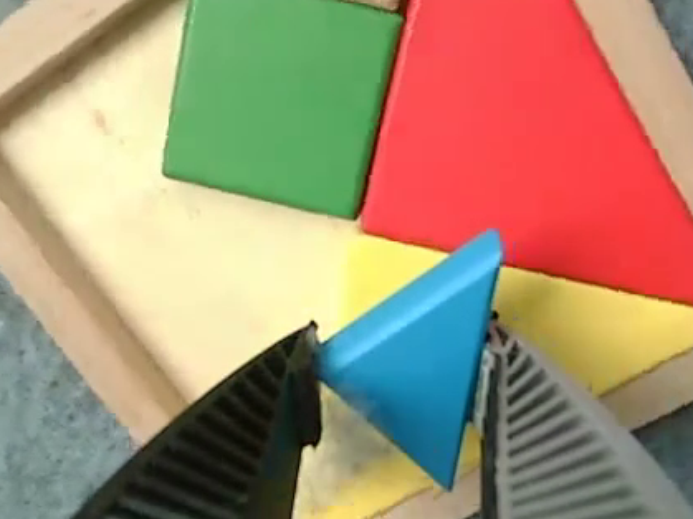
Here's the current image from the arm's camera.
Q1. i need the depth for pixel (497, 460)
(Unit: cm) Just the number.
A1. 9.4

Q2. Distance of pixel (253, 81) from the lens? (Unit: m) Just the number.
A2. 0.124

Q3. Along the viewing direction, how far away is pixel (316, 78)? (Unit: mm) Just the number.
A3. 122

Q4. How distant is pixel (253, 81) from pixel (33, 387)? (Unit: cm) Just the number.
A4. 8.3

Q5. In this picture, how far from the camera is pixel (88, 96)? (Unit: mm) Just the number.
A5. 137

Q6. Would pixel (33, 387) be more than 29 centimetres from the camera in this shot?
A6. nope

